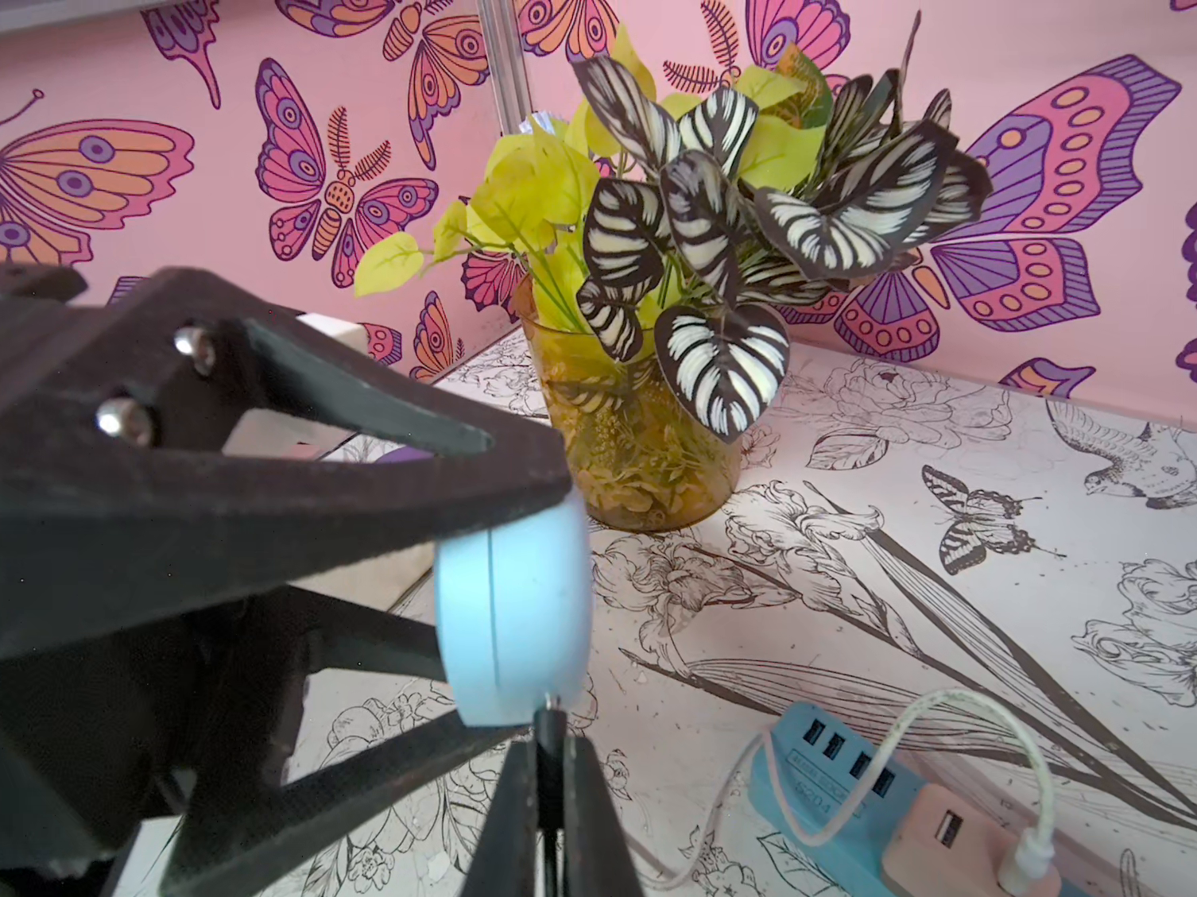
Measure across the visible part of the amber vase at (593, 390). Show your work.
Actual span ≈ 20.3 cm
Opposite edges: (516, 294), (697, 521)
Apparent span = sqrt((697 - 516)^2 + (521 - 294)^2) = 290 px
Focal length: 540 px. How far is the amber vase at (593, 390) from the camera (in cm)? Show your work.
Depth = focal length * actual span / apparent span = 540 * 20.3 / 290 = 37.8 cm
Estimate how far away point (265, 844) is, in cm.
10.2
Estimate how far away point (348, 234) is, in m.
0.615
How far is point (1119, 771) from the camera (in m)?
0.249
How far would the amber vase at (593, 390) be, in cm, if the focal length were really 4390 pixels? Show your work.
Depth = focal length * actual span / apparent span = 4390 * 20.3 / 290 = 307.3 cm
